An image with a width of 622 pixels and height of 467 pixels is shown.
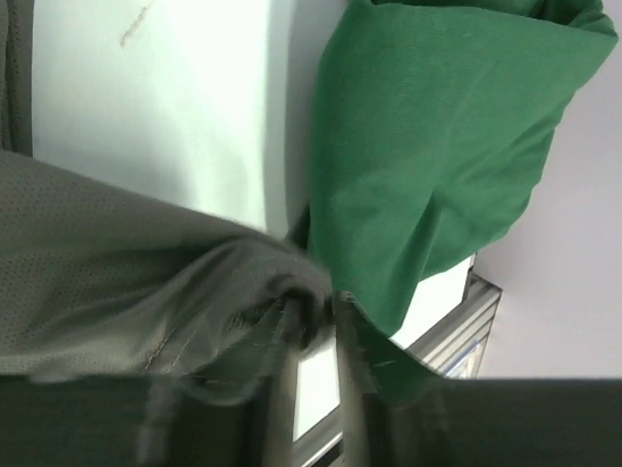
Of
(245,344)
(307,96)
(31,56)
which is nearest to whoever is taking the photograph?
(245,344)

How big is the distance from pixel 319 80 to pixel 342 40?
0.018m

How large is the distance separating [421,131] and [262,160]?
2.78 inches

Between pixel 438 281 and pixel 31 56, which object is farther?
pixel 438 281

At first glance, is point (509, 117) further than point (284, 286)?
Yes

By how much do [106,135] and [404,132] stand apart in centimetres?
11.2

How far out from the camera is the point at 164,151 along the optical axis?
0.169 m

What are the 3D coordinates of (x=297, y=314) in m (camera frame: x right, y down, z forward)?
(-0.004, 0.025, 0.139)

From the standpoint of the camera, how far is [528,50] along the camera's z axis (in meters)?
0.201

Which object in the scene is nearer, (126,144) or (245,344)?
(245,344)

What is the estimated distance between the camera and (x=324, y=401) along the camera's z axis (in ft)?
1.118

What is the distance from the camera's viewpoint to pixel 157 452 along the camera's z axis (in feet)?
0.113

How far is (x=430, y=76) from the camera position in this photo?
0.175 metres

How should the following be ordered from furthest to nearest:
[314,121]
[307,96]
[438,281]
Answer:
1. [438,281]
2. [307,96]
3. [314,121]

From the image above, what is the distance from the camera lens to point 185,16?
0.507ft

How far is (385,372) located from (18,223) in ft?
0.343

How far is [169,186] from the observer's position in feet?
0.581

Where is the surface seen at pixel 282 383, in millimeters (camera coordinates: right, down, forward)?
(-6, 30, 89)

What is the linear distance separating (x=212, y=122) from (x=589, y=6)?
0.238 meters

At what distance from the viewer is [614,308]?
414mm

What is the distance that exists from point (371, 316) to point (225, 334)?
0.088 metres

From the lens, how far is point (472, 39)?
17.9cm

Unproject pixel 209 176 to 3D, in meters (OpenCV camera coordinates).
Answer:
(-0.042, -0.024, 0.187)
